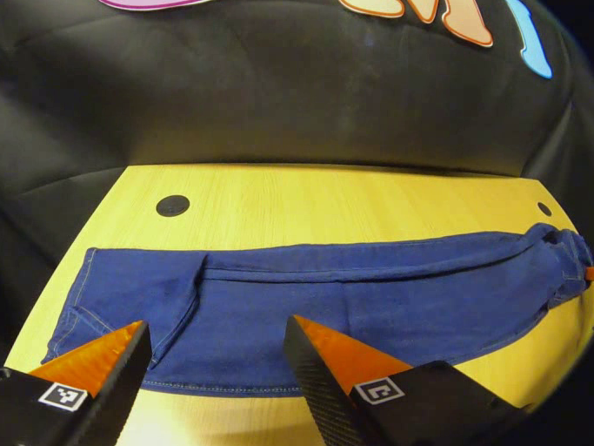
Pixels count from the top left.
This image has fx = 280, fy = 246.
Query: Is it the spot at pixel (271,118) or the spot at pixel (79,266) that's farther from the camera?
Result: the spot at pixel (271,118)
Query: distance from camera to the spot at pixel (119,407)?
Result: 7 centimetres
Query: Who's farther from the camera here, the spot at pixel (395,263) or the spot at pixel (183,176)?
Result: the spot at pixel (183,176)
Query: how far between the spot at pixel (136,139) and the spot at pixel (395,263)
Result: 44 centimetres
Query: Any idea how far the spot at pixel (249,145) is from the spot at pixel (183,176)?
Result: 13 centimetres
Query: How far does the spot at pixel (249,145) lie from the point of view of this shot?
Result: 43 centimetres
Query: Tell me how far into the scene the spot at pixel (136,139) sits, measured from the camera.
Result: 39 centimetres
